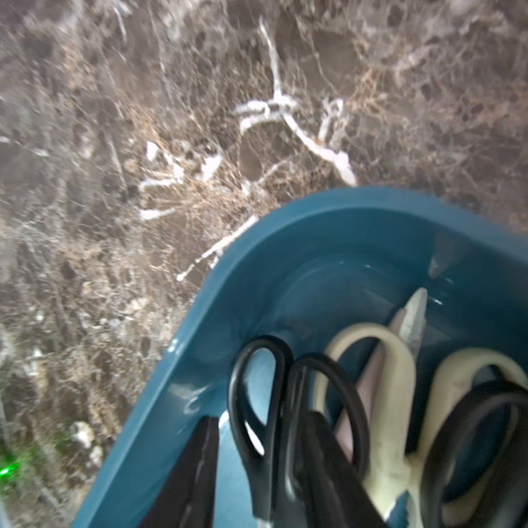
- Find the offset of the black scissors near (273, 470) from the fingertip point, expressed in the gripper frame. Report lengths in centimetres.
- 0.7 centimetres to the right; 3.4 centimetres down; 1.0 centimetres forward
